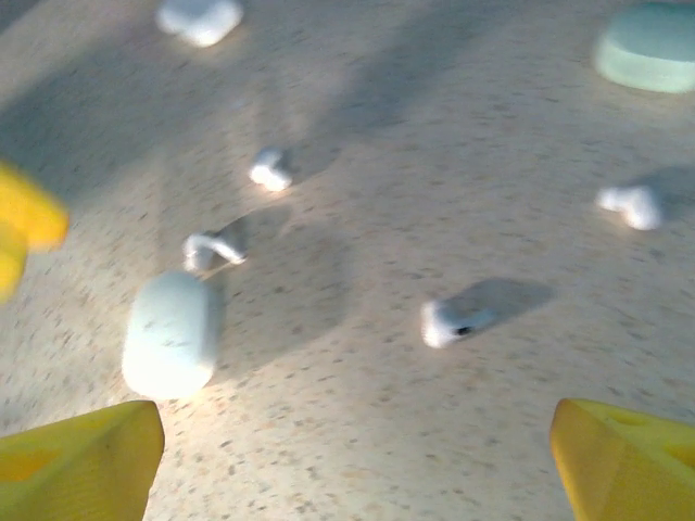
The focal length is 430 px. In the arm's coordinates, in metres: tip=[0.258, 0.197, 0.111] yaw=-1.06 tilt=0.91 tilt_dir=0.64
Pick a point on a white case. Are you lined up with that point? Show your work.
White case: at (167, 330)
Going straight down, the gripper lands at: (392, 442)
Gap right in the picture ≈ -0.099 m
Gap up in the picture ≈ 0.047 m
Picture right, in the arm's axes = (cos(yaw), sin(yaw)) = (cos(-1.06), sin(-1.06)) = (0.489, -0.872)
Picture up, in the arm's axes = (-sin(yaw), cos(yaw)) = (0.872, 0.489)
Move = gap right × picture right + gap up × picture up = -0.099 × (0.489, -0.872) + 0.047 × (0.872, 0.489) = (-0.007, 0.109) m
Goal = tip + move = (0.258, 0.197) + (-0.007, 0.109) = (0.251, 0.306) m
Distance to move = √((-0.007)² + 0.109²) = 0.109 m
Lined up (within 0.02 m)? 0.109 ≥ 0.02, so no
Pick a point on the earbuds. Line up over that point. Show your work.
Earbuds: at (451, 320)
Going straight down, the gripper lands at: (392, 442)
Gap right in the picture ≈ 0.029 m
Gap up in the picture ≈ 0.049 m
Picture right, in the arm's axes = (cos(yaw), sin(yaw)) = (cos(-1.06), sin(-1.06)) = (0.489, -0.872)
Picture up, in the arm's axes = (-sin(yaw), cos(yaw)) = (0.872, 0.489)
Move = gap right × picture right + gap up × picture up = 0.029 × (0.489, -0.872) + 0.049 × (0.872, 0.489) = (0.057, -0.001) m
Goal = tip + move = (0.258, 0.197) + (0.057, -0.001) = (0.315, 0.196) m
Distance to move = √(0.057² + (-0.001)²) = 0.057 m
Lined up to begin with (within 0.02 m)? 0.057 ≥ 0.02, so no
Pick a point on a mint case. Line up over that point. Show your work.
Mint case: at (651, 49)
Going straight down, the gripper lands at: (392, 442)
Gap right in the picture ≈ 0.139 m
Gap up in the picture ≈ 0.179 m
Picture right, in the arm's axes = (cos(yaw), sin(yaw)) = (cos(-1.06), sin(-1.06)) = (0.489, -0.872)
Picture up, in the arm's axes = (-sin(yaw), cos(yaw)) = (0.872, 0.489)
Move = gap right × picture right + gap up × picture up = 0.139 × (0.489, -0.872) + 0.179 × (0.872, 0.489) = (0.224, -0.034) m
Goal = tip + move = (0.258, 0.197) + (0.224, -0.034) = (0.482, 0.163) m
Distance to move = √(0.224² + (-0.034)²) = 0.227 m
Lined up to begin with (within 0.02 m)? 0.227 ≥ 0.02, so no
